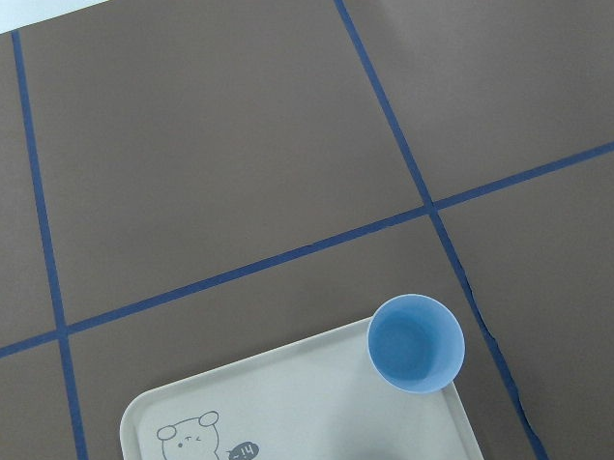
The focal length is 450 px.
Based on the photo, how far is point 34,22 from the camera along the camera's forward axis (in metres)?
0.58

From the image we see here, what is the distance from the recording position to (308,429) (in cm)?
41.6

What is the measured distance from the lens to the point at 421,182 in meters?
0.48

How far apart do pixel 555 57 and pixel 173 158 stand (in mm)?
455

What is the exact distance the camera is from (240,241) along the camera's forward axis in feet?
1.56

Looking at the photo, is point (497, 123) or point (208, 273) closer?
point (208, 273)

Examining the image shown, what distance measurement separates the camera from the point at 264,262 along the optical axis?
46.7cm

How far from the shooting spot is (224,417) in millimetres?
422

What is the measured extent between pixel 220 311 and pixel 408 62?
355mm

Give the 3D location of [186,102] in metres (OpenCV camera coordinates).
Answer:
(-0.141, -0.149, 0.527)

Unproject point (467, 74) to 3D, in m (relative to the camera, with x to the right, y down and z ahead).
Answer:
(0.185, -0.179, 0.520)

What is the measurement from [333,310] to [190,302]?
0.474ft

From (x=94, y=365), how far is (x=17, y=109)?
1.059 feet

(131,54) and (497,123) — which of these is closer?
(497,123)

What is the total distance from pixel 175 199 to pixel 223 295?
12.1cm

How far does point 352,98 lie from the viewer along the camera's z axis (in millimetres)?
519

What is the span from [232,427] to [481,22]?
1.737ft

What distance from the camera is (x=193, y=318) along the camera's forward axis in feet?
1.49

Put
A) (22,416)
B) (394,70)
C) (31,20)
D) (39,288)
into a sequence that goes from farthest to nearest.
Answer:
(31,20) > (394,70) > (39,288) > (22,416)

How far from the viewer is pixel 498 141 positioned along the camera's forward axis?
49.3 cm

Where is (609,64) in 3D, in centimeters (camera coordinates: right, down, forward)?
(34.8, -19.1, 51.5)

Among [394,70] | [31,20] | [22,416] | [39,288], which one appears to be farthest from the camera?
[31,20]

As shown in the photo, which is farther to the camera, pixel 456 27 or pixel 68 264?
pixel 456 27
